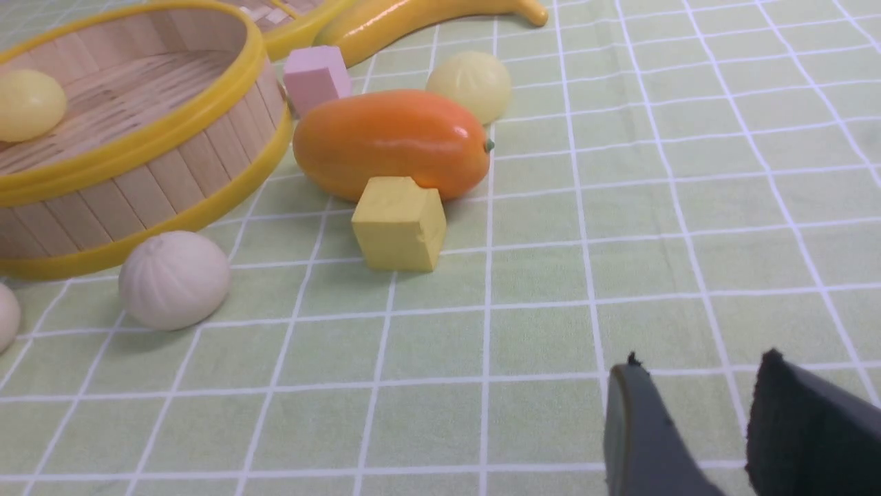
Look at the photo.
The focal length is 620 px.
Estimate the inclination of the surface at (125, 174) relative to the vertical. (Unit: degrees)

2

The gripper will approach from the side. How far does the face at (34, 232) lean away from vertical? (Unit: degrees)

1

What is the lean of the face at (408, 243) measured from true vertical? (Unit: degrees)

2

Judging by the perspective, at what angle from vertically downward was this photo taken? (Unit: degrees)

48

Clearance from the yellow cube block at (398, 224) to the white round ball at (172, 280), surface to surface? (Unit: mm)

67

